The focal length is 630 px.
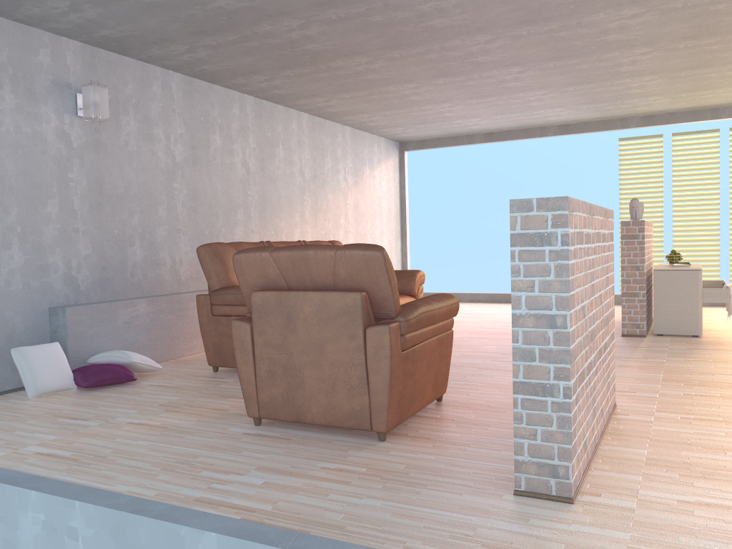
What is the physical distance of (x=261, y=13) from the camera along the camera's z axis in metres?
4.24

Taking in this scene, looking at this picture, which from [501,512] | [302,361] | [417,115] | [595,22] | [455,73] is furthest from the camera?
[417,115]

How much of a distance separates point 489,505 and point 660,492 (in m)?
0.63

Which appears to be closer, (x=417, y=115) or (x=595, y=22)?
(x=595, y=22)

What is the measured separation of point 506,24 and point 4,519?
4231 mm

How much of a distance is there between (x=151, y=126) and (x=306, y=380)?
10.6 ft

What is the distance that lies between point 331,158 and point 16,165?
4.25m

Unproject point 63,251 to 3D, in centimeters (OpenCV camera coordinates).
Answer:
(-218, -16, 457)

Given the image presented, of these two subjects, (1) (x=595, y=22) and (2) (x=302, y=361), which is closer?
(2) (x=302, y=361)

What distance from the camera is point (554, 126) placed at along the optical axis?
28.8ft

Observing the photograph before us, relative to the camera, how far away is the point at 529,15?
14.5 ft

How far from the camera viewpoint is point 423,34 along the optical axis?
15.6 ft

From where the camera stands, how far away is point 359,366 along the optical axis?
2.89 meters

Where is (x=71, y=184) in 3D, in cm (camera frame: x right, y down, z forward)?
(-215, -65, 462)

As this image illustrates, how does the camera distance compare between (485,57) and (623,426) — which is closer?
(623,426)

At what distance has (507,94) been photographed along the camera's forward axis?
6800 millimetres

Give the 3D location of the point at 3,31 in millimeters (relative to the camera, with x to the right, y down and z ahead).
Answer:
(-2386, -1596, 4169)

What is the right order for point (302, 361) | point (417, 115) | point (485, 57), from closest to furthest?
point (302, 361) → point (485, 57) → point (417, 115)

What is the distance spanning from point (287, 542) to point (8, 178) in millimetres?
3592

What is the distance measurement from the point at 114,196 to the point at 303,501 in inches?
138

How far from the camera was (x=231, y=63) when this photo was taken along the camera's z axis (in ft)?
17.6

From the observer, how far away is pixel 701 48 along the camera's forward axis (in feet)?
17.4

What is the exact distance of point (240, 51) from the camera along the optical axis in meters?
5.02
